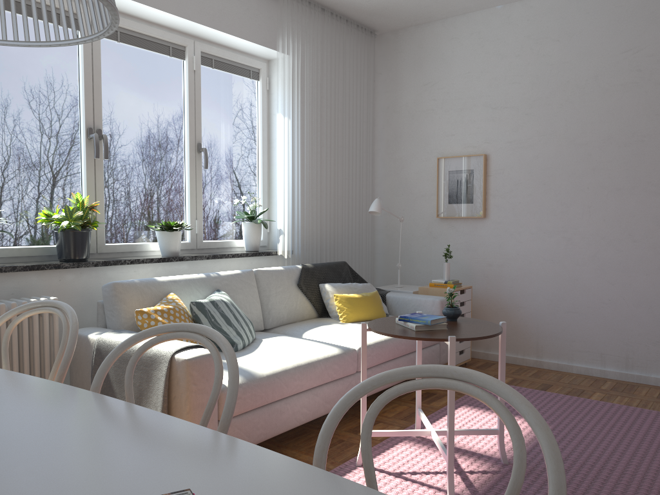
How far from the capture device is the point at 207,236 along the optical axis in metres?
4.17

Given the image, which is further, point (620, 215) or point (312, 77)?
point (312, 77)

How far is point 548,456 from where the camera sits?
29.4 inches

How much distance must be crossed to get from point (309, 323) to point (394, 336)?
151 centimetres

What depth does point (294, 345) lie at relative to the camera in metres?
3.22

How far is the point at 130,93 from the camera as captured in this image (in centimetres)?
364

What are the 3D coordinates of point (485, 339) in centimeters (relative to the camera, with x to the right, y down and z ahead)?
(131, 70, 484)

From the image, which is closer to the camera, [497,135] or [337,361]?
[337,361]

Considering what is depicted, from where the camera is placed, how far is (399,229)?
208 inches

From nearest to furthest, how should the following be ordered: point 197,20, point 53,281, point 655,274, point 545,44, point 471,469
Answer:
1. point 471,469
2. point 53,281
3. point 197,20
4. point 655,274
5. point 545,44

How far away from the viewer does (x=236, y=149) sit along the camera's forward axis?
4.37m

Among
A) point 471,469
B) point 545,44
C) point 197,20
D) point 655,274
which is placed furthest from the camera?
point 545,44

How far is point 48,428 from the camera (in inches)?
41.1

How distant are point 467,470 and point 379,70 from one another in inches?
152

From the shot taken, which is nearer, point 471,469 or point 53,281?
point 471,469

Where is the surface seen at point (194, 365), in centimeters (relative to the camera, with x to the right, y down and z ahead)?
(-56, 45, 237)

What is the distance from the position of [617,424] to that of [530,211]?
1.86 metres

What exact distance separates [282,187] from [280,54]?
0.98 metres

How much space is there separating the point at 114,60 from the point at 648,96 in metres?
3.61

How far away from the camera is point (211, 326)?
3011 millimetres

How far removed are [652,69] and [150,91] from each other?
11.3 feet

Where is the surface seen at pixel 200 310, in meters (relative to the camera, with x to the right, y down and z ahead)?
(-0.69, 0.28, 3.01)

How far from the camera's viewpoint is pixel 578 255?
435 cm
